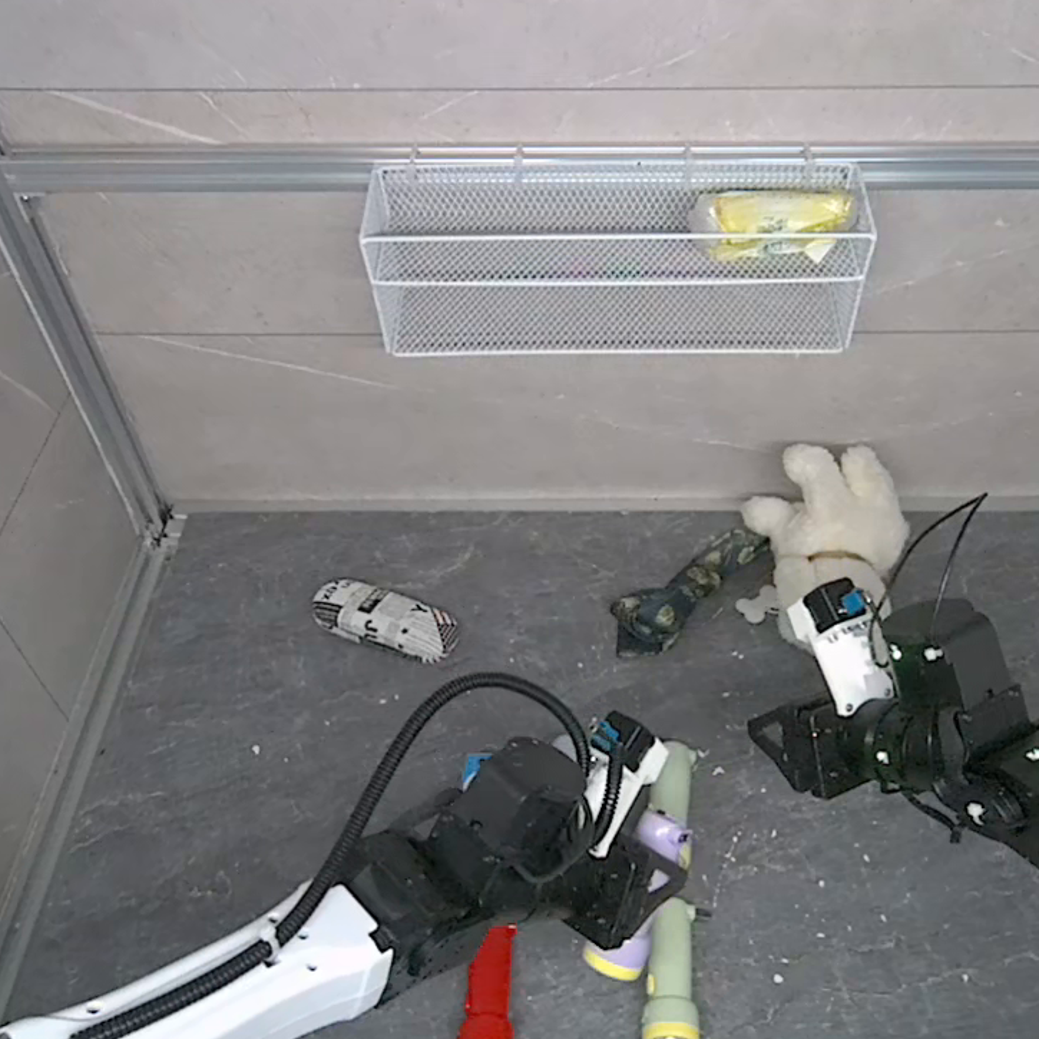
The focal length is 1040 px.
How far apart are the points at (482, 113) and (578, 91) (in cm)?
8.7
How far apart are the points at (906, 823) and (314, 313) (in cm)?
76.8
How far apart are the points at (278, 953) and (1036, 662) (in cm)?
85.6
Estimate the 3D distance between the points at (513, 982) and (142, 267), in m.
0.76
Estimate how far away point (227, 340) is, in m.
1.09
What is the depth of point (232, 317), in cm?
107.3
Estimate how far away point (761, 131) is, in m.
0.92
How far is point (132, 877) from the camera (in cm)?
95.4
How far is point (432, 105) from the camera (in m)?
0.90
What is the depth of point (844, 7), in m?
0.84
